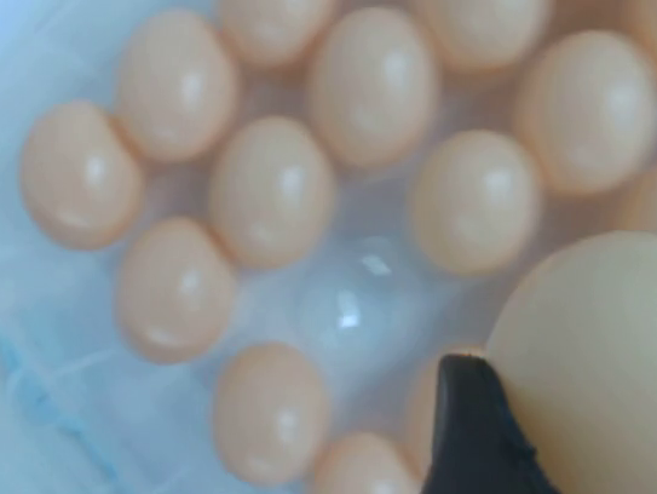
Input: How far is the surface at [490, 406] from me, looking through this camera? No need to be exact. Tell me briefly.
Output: 0.09 meters from the camera.
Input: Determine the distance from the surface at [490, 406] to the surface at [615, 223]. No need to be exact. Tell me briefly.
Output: Somewhere around 0.16 meters.
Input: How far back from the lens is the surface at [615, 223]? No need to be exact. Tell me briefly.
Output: About 0.24 meters.
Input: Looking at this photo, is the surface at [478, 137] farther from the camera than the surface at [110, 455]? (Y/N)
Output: N
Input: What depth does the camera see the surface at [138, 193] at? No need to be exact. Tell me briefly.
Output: About 0.27 meters.
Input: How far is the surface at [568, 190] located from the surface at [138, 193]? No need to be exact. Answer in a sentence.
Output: That's roughly 0.15 meters.
